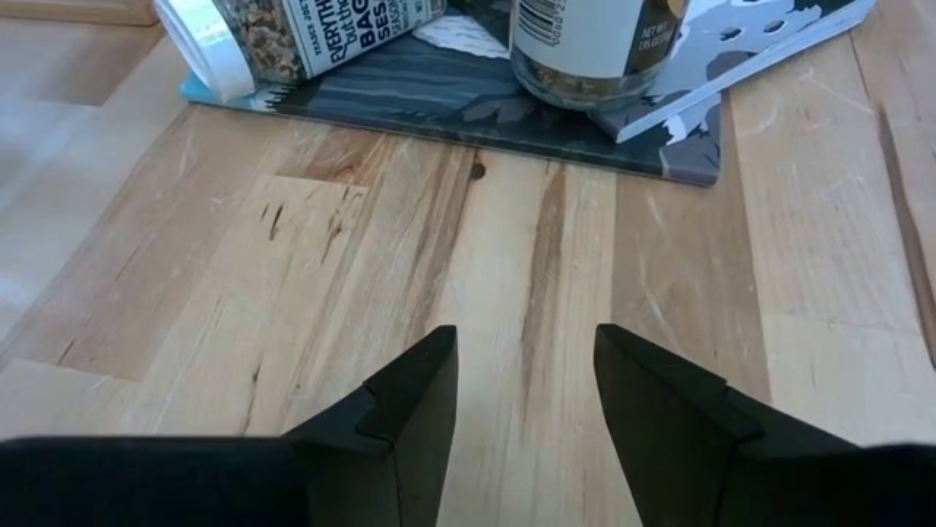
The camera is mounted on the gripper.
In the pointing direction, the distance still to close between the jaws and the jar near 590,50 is 2.5 inches.
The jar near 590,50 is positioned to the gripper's right.
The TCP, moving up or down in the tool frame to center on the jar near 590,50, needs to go 2.7 inches up.
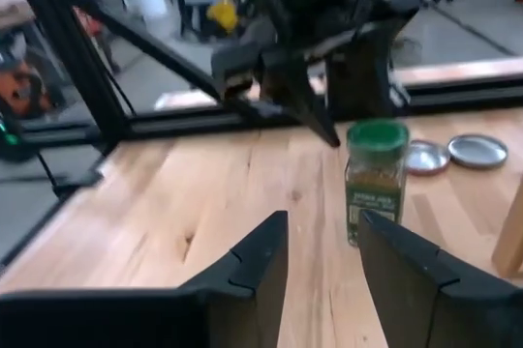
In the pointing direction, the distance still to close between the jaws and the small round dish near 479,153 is 9.5 inches.
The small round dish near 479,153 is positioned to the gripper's right.
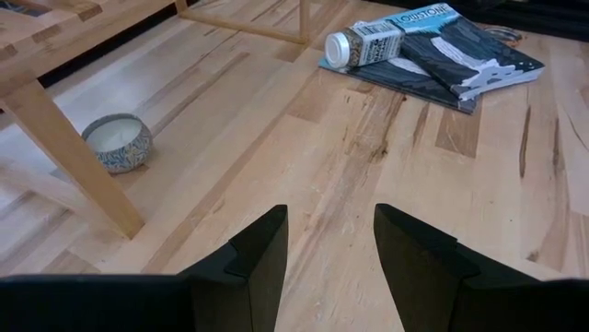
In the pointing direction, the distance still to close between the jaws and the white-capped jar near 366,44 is 13.0 inches.
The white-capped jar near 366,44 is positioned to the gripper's right.
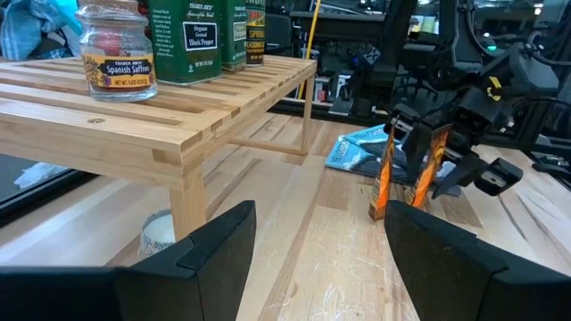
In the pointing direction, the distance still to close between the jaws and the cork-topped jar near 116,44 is 3.6 inches.
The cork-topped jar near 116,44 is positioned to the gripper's left.
